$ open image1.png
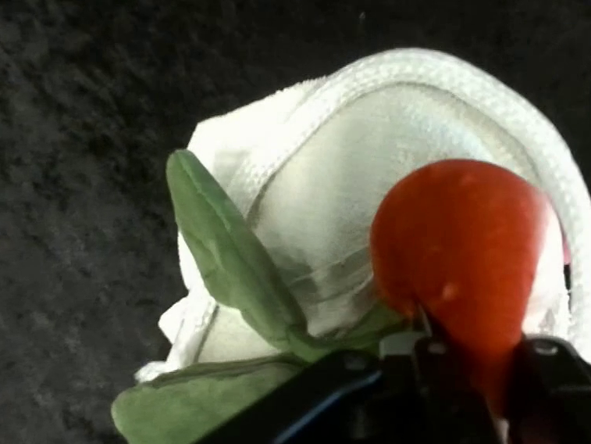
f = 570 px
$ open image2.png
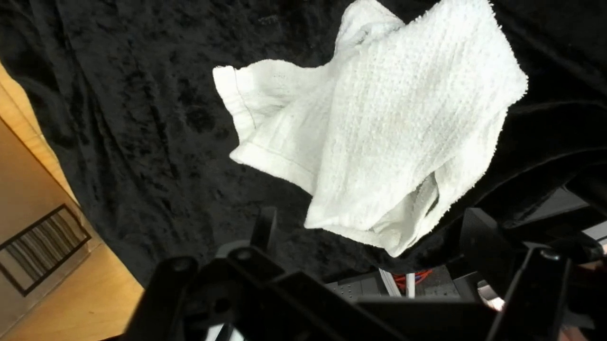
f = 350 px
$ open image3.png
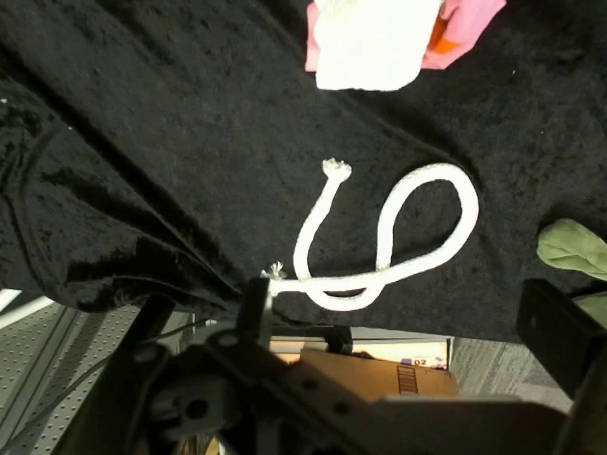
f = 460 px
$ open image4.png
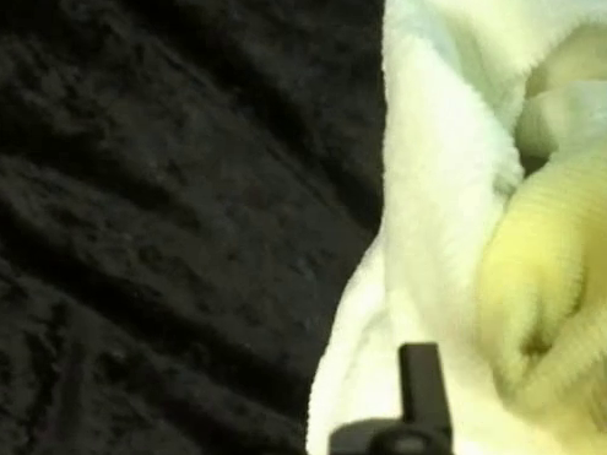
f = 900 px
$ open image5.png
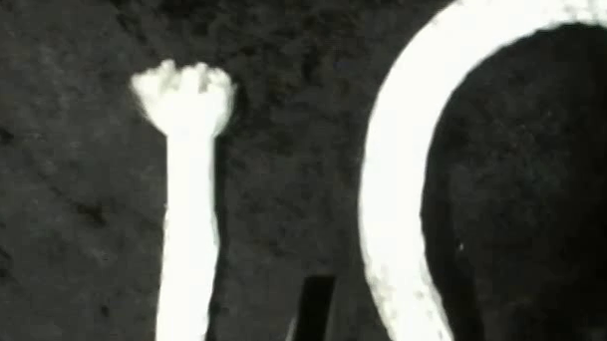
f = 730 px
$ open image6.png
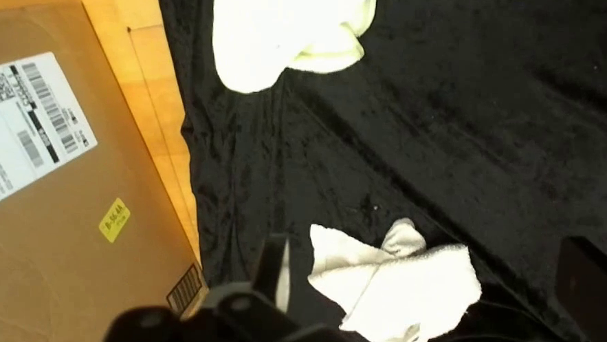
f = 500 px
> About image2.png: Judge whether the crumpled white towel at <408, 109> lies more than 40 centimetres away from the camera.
no
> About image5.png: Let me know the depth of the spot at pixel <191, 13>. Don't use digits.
nineteen centimetres
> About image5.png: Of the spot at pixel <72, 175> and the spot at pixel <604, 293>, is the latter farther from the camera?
no
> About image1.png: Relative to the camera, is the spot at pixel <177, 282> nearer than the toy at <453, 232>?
no
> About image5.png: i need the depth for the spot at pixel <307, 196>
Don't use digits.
nineteen centimetres
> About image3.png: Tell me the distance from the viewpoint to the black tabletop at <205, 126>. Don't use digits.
forty-one centimetres
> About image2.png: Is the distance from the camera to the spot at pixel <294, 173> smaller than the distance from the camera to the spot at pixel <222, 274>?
no
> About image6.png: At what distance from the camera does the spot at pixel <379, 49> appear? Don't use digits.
fifty-one centimetres
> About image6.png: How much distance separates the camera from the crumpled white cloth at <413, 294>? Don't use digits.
fifty-five centimetres
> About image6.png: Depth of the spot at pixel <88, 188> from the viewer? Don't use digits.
fifty-three centimetres
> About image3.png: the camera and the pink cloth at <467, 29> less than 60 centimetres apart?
yes
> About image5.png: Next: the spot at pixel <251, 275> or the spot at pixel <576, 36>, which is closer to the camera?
the spot at pixel <576, 36>
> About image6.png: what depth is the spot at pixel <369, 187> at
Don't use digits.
fifty-seven centimetres
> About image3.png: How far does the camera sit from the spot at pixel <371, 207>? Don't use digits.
forty-four centimetres
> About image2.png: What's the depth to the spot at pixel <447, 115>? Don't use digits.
twenty-one centimetres
